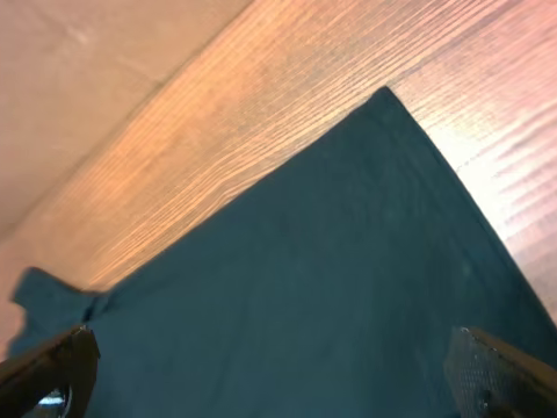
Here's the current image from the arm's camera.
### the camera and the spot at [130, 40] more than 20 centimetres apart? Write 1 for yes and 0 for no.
1

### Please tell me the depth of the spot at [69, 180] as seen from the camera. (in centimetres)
Looks like 50.7 centimetres.

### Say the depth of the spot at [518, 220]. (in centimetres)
It's about 26.0 centimetres away.

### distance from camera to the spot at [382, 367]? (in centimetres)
Maybe 29.1 centimetres.

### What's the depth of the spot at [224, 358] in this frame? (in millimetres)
The depth is 360 millimetres.

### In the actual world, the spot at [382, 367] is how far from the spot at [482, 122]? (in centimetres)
Roughly 19.9 centimetres in a straight line.

